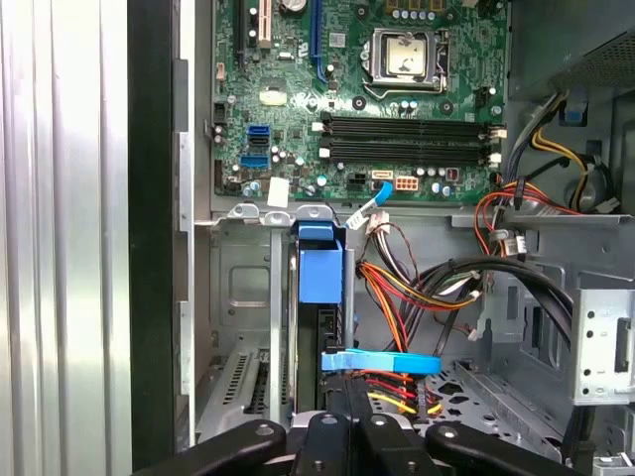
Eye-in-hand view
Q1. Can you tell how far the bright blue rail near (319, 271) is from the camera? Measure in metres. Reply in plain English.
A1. The bright blue rail near (319, 271) sits 0.195 metres from the camera.

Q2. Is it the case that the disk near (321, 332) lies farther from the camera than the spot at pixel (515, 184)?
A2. No

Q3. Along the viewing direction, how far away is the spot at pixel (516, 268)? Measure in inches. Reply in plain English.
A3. In this image, the depth of the spot at pixel (516, 268) is roughly 10.6 inches.

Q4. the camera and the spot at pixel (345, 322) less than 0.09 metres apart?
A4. No

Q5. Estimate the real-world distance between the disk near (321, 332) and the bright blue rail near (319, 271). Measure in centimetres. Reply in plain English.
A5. The real-world distance between the disk near (321, 332) and the bright blue rail near (319, 271) is approximately 3.3 centimetres.

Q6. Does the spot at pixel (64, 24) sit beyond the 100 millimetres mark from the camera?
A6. Yes

